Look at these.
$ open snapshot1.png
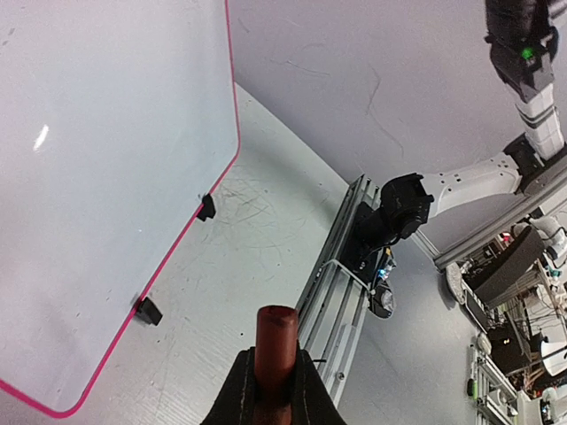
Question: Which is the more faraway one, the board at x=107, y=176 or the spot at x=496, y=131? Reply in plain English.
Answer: The spot at x=496, y=131 is deeper.

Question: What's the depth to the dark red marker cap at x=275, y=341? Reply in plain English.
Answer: 0.07 metres or so.

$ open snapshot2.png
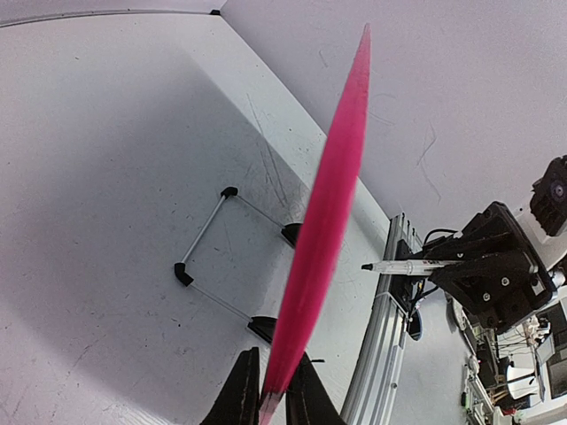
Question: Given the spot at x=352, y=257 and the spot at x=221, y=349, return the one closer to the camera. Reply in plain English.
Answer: Looks like the spot at x=221, y=349.

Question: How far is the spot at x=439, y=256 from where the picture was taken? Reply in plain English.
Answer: It's roughly 0.19 metres from the lens.

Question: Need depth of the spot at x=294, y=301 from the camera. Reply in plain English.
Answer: 0.05 metres, roughly.

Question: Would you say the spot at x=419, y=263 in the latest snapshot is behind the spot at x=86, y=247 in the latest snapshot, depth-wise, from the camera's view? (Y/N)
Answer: N.

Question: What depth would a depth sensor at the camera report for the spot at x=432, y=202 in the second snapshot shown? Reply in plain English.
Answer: The depth is 0.71 metres.

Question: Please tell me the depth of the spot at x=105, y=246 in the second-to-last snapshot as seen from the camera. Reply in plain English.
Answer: About 0.20 metres.

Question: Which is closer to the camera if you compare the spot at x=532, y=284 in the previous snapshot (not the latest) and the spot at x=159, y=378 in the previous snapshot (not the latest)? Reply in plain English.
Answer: The spot at x=159, y=378 in the previous snapshot (not the latest), I think.

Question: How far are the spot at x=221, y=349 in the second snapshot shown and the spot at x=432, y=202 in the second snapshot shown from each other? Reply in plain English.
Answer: It's about 0.65 metres.

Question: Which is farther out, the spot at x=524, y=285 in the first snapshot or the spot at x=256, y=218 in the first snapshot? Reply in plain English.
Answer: I think the spot at x=524, y=285 in the first snapshot.

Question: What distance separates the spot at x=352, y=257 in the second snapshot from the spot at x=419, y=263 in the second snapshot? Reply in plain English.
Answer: Roughly 0.37 metres.

